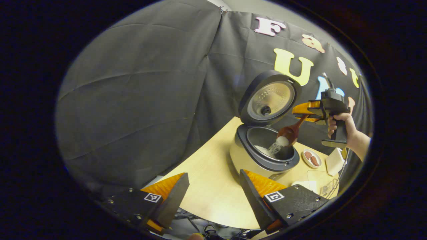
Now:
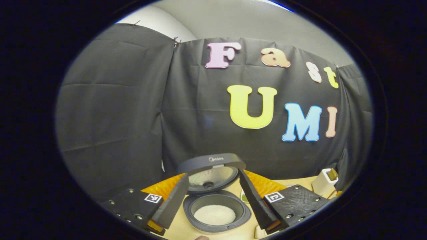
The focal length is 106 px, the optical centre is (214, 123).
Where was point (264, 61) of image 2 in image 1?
[304, 42]
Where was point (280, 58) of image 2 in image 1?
[317, 45]
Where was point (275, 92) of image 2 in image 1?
[312, 64]
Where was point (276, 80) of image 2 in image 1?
[313, 57]
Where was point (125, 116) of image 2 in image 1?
[175, 51]
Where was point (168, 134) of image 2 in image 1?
[211, 76]
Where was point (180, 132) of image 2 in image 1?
[224, 75]
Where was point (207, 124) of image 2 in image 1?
[253, 73]
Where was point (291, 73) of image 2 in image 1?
[325, 57]
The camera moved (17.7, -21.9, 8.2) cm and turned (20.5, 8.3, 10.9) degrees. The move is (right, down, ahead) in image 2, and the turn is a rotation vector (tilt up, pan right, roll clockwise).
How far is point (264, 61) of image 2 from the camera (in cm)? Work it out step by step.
Match in image 1: (304, 42)
Lens distortion: too large to triangulate
Depth by eye ~ 64.7 cm
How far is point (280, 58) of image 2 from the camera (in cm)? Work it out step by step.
Match in image 1: (317, 45)
Lens distortion: too large to triangulate
Depth by eye ~ 60.2 cm
